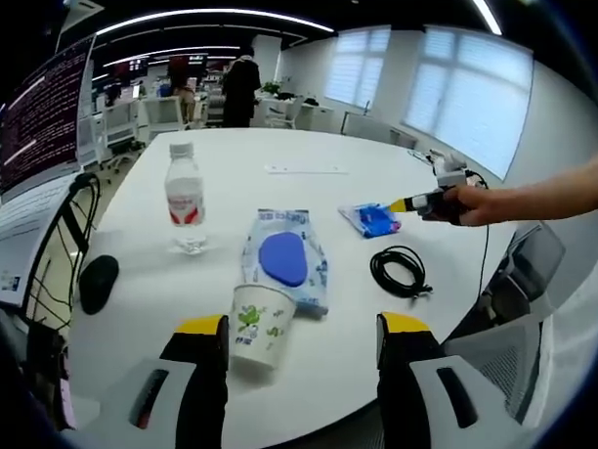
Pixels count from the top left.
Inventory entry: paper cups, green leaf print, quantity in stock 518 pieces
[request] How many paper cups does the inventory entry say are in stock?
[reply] The entry lists 518 pieces in stock.
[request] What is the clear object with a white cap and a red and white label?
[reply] A plastic bottle
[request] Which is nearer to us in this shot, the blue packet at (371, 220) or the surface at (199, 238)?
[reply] surface at (199, 238)
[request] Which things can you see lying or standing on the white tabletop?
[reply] Bottle, paper cup, blue packets, coiled black cable, computer mouse
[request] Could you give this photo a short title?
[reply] Gripper work at an office table
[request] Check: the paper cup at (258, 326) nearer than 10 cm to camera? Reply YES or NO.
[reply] NO.
